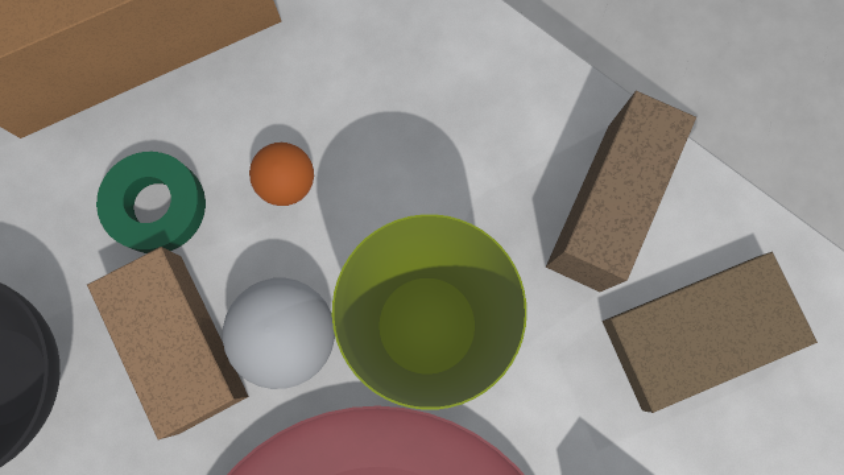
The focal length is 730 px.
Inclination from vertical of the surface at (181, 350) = 90°
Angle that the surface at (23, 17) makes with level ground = 0°
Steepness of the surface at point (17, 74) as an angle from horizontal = 90°
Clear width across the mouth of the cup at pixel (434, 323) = 9.4cm
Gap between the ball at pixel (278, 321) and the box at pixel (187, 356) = 0.7cm
